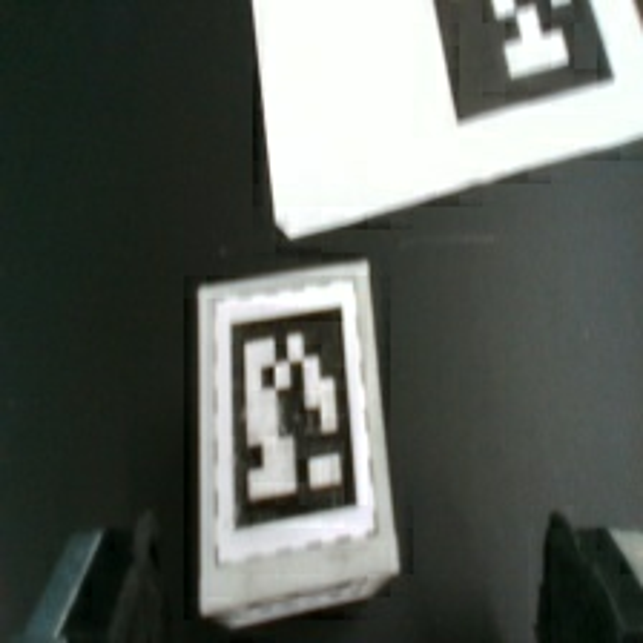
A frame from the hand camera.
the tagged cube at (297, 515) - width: 3cm.
